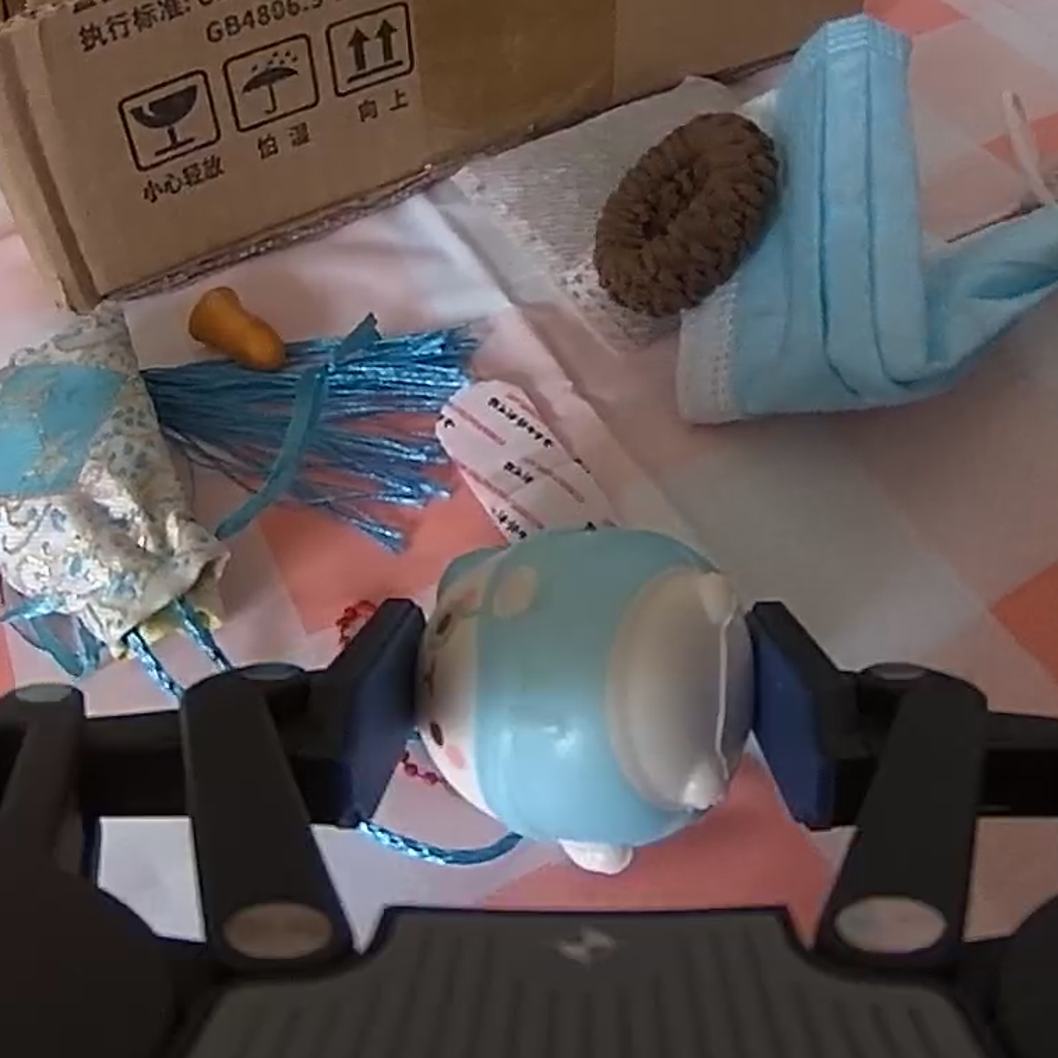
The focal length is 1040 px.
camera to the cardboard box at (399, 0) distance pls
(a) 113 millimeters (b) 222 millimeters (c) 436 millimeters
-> b
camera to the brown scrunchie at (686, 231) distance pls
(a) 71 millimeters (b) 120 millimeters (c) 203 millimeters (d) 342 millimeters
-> c
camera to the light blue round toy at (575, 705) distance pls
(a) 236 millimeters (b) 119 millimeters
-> b
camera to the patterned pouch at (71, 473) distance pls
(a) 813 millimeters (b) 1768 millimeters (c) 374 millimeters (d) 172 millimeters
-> d
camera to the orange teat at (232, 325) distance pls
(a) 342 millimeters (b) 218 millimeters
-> b
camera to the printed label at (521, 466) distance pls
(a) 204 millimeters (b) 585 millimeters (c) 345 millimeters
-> a
